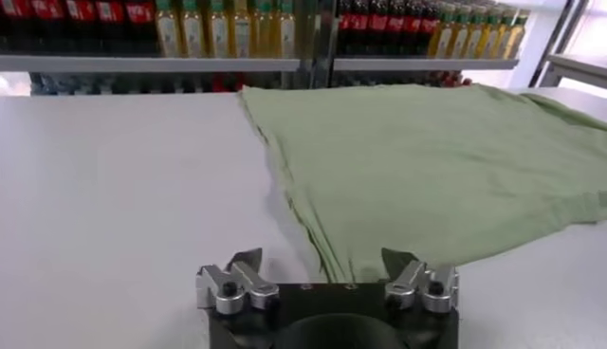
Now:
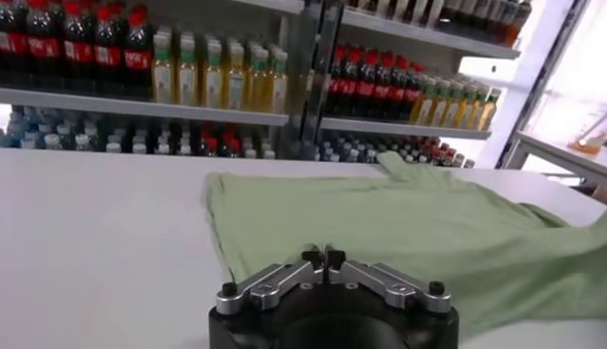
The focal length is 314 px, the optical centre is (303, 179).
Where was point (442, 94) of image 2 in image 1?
[462, 21]
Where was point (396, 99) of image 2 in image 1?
[412, 31]
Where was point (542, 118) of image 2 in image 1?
[579, 38]
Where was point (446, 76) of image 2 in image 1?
[466, 1]
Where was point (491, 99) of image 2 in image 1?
[519, 21]
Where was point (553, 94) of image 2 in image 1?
[592, 13]
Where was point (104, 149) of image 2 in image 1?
hidden
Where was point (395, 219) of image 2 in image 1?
[413, 135]
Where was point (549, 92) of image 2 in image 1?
[588, 12]
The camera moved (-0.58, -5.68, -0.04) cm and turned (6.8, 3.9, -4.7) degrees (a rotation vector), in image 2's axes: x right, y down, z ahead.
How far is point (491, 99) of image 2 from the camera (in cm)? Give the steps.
Match in image 1: (519, 21)
Lens distortion: small
Corrected for the turn = (519, 21) rotated by (-6.8, -3.9, 4.7) degrees = (490, 86)
Shift in y = 86 - 99 = -13 px
Pixels from centre = 86 - 179 = -93 px
Depth = (focal length × move down - pixels from centre × move ahead) / shift = (314 × (-5.68) - (-93) × (-0.04)) / (-13) = (-1783.52 - 3.72) / (-13) = -1787.24 / (-13) = 137.5 cm
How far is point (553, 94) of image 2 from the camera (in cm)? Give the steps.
Match in image 1: (592, 13)
Lens distortion: small
Corrected for the turn = (592, 13) rotated by (-6.8, -3.9, 4.7) degrees = (552, 86)
Shift in y = 86 - 94 = -8 px, too small to triangulate
Depth ≈ 235.4 cm
